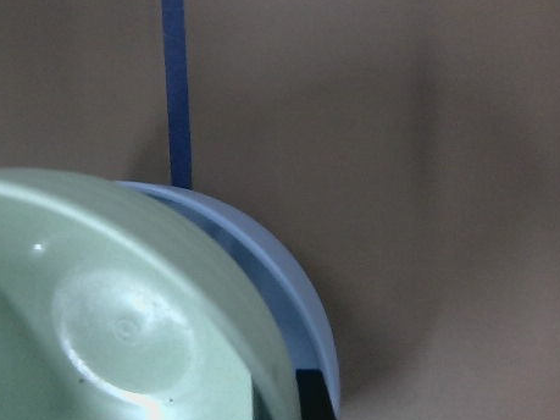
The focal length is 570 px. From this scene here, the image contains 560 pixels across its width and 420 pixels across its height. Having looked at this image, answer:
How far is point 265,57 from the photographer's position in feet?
0.696

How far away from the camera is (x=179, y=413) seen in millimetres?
196

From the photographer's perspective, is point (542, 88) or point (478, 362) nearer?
point (542, 88)

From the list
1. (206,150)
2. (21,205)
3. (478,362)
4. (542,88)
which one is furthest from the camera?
(206,150)

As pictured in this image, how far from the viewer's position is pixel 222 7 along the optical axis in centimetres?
21.5

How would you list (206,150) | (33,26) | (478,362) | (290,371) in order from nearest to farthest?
1. (290,371)
2. (478,362)
3. (206,150)
4. (33,26)

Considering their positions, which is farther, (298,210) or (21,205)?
(298,210)

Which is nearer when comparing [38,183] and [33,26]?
[38,183]

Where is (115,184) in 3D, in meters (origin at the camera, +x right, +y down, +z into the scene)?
(-0.047, -0.007, 0.160)

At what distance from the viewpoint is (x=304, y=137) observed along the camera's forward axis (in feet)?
0.697

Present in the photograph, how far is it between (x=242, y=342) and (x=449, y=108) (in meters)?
0.112

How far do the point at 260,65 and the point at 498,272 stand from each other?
112 millimetres

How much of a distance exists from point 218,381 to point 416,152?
4.05 inches

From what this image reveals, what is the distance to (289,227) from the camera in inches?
8.70

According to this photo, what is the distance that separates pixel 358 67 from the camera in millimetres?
201

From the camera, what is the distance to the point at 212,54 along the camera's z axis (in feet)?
0.720

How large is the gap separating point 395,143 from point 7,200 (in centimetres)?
12.7

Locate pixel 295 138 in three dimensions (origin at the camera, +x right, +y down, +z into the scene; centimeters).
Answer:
(0.6, -2.7, 21.4)

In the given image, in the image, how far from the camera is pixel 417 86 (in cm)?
19.5

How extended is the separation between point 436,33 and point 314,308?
105 mm

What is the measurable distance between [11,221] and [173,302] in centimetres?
5.8

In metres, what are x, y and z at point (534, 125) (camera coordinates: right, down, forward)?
(0.081, -0.027, 0.185)

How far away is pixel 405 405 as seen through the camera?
218 millimetres
